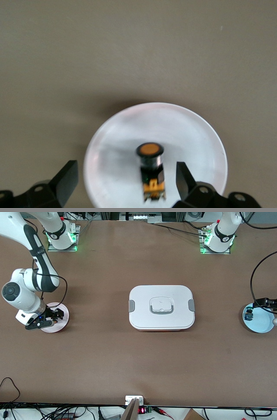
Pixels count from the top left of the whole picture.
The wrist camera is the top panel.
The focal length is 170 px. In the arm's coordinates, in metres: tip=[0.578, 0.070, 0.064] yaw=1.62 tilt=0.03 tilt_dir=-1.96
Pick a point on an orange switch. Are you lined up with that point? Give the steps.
Orange switch: pixel (151, 166)
Spot straight below the gripper: (132, 143)
Gap right in the picture ≈ 0.024 m
Gap up in the picture ≈ -0.016 m
Picture right, in the arm's axes = (cos(yaw), sin(yaw)) = (cos(1.62), sin(1.62)) = (-0.049, 0.999)
Picture up, in the arm's axes = (-sin(yaw), cos(yaw)) = (-0.999, -0.049)
Move = gap right × picture right + gap up × picture up = 0.024 × (-0.049, 0.999) + (-0.016) × (-0.999, -0.049) = (0.015, 0.025) m
New position = tip + move = (0.578, 0.070) + (0.015, 0.025) = (0.593, 0.095) m
Length of the move = √(0.015² + 0.025²) = 0.029 m
Lined up (within 0.02 m)? 0.029 ≥ 0.02, so no
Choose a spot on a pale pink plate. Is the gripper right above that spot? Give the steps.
Pale pink plate: pixel (190, 130)
Spot straight below the gripper: (132, 143)
Gap right in the picture ≈ 0.077 m
Gap up in the picture ≈ 0.019 m
Picture right, in the arm's axes = (cos(yaw), sin(yaw)) = (cos(1.62), sin(1.62)) = (-0.049, 0.999)
Picture up, in the arm's axes = (-sin(yaw), cos(yaw)) = (-0.999, -0.049)
Move = gap right × picture right + gap up × picture up = 0.077 × (-0.049, 0.999) + 0.019 × (-0.999, -0.049) = (-0.023, 0.076) m
New position = tip + move = (0.578, 0.070) + (-0.023, 0.076) = (0.555, 0.146) m
Length of the move = √((-0.023)² + 0.076²) = 0.079 m
Lined up (within 0.02 m)? 0.079 ≥ 0.02, so no
